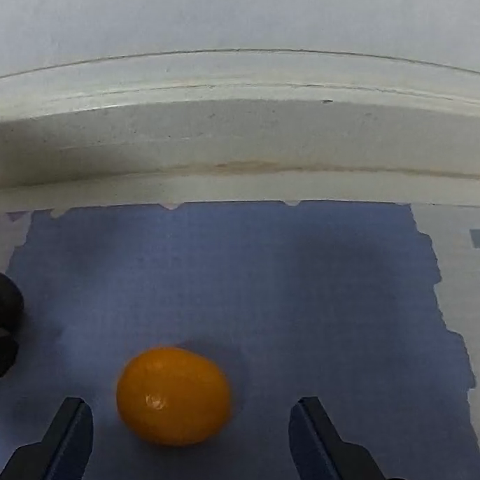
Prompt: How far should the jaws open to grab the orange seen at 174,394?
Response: I'd put it at 35 millimetres.

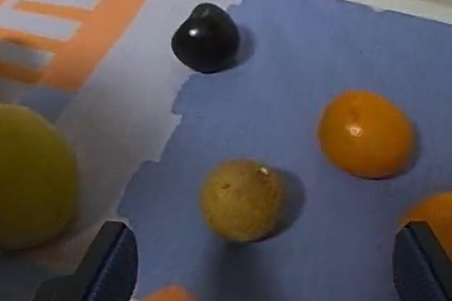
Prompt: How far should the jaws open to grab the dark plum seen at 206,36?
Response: I'd put it at 30 millimetres.

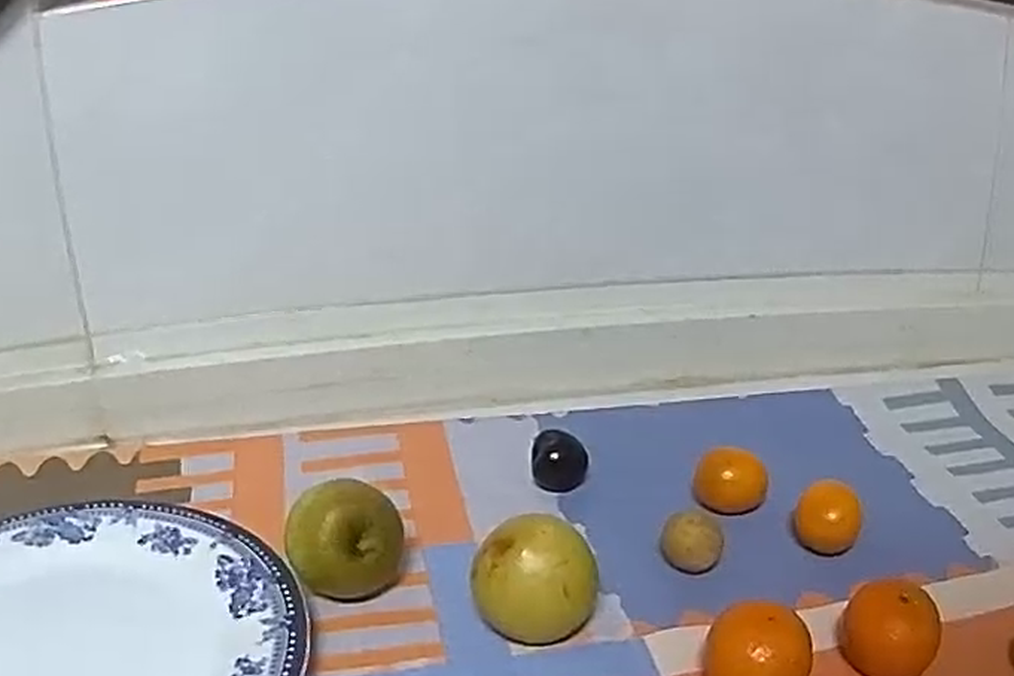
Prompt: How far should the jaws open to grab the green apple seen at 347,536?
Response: I'd put it at 50 millimetres.

